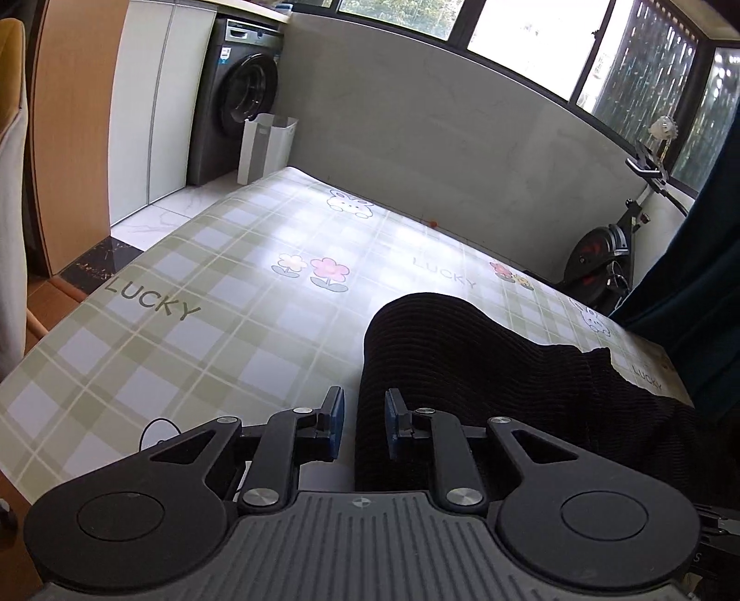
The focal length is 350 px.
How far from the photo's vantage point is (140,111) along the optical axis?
923 mm

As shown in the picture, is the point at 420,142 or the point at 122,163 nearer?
the point at 122,163

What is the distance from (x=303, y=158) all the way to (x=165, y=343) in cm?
196.6

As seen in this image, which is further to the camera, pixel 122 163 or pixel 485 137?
pixel 485 137

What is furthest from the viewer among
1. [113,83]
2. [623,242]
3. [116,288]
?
[623,242]

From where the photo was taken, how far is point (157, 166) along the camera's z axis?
3.907 ft

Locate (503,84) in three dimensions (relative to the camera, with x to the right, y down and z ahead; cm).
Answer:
(75.0, -124.8, 143.8)

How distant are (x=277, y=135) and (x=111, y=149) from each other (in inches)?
32.62

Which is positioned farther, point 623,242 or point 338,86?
point 338,86

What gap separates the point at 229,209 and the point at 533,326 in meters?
0.453

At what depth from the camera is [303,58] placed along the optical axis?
1569 millimetres

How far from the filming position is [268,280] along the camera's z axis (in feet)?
1.142

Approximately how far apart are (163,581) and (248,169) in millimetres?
1841

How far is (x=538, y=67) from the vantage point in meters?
1.385

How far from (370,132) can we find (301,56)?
642mm

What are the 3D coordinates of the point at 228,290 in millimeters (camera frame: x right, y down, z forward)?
(-129, -28, 319)

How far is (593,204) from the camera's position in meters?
1.667

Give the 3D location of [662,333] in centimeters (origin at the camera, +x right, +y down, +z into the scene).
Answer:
(68.1, 3.3, 57.2)

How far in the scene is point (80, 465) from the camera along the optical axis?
6.09 inches

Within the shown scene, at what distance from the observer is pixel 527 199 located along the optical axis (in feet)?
5.830

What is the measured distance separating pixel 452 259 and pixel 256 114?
1.696m

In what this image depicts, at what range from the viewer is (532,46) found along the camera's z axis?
1.321m

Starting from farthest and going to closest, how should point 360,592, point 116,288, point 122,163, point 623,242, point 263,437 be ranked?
point 623,242
point 122,163
point 116,288
point 263,437
point 360,592
